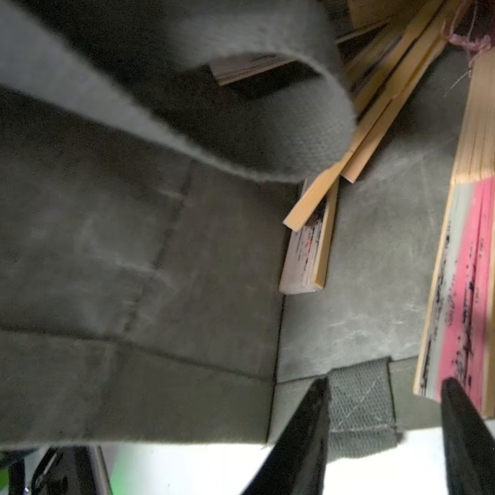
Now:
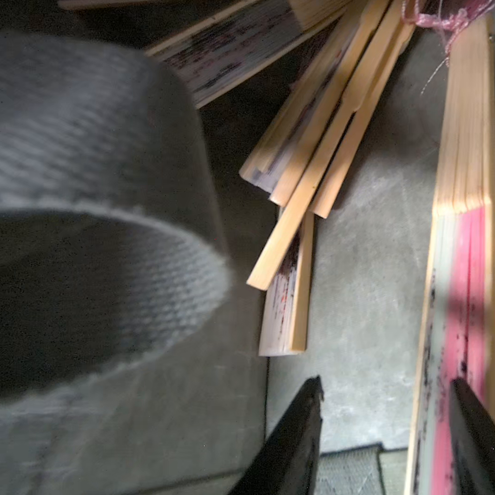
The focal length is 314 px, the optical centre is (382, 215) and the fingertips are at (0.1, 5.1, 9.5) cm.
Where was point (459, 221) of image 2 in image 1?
[473, 187]
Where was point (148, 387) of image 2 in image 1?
[201, 283]
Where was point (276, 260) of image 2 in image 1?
[312, 207]
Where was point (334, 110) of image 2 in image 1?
[376, 93]
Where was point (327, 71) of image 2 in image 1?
[370, 64]
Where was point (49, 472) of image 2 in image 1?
[139, 315]
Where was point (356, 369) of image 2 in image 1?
[371, 301]
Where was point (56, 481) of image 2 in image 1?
[142, 324]
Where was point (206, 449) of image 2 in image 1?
[236, 349]
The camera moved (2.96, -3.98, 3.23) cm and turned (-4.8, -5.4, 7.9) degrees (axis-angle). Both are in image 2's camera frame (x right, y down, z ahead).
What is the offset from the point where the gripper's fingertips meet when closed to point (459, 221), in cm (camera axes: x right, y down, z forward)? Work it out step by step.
Same point in image 1: (473, 187)
Lens distortion: small
Corrected for the turn = (473, 187) rotated by (4.8, 5.4, -7.9) degrees = (501, 144)
Parallax in y = 144 - 221 = -77 px
Pixels from centre = 144 - 215 = -71 px
Depth = (focal length × move down - pixels from centre × move ahead) / parallax = (314 × (-3.98) - (-71) × 3.23) / (-77) = (-1249.72 - (-229.33)) / (-77) = -1020.39 / (-77) = 13.3 cm
Right of the camera = (x - centre x) × depth / focal length = (459 - 382) × 13.3 / 314 = 3.3 cm
Down from the camera = (y - centre y) × depth / focal length = (221 - 215) × 13.3 / 314 = 0.3 cm
From the fingertips = (right, down, depth) - fingertips = (3.3, 0.3, 13.3) - (0.1, 5.1, 9.5) = (3.2, -4.8, 3.8) cm
Between the fingers? no
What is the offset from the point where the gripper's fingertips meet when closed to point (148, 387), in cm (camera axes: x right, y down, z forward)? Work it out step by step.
Same point in image 1: (201, 283)
Lens distortion: small
Corrected for the turn = (201, 283) rotated by (4.8, 5.4, -7.9) degrees = (249, 274)
Parallax in y = 274 - 387 = -113 px
Pixels from centre = 274 - 215 = 59 px
Depth = (focal length × move down - pixels from centre × move ahead) / parallax = (314 × (-3.98) - 59 × 3.23) / (-113) = (-1249.72 - 190.57) / (-113) = -1440.29 / (-113) = 12.7 cm
Right of the camera ≈ -9.5 cm
Down from the camera ≈ 6.5 cm
From the fingertips = (right, down, depth) - fingertips = (-9.5, 6.5, 12.7) - (0.1, 5.1, 9.5) = (-9.6, 1.4, 3.2) cm
Between the fingers? no
